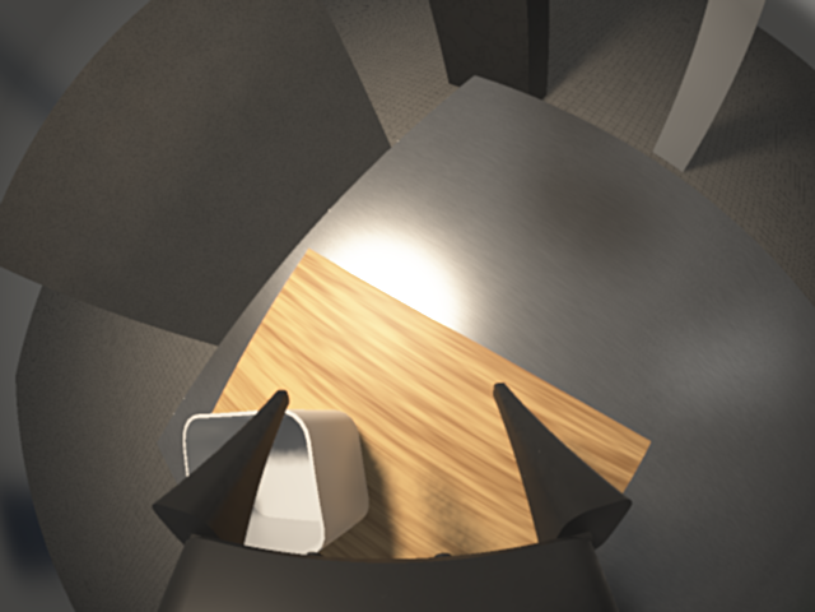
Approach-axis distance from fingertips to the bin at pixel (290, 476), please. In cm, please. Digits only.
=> 6.9
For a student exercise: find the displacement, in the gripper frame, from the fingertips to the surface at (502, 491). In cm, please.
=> right: 8.9; down: 13.0; forward: 2.7
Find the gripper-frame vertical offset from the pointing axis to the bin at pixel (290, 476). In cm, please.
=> down: 16.0
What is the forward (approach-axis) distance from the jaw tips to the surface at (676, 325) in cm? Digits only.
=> 7.1
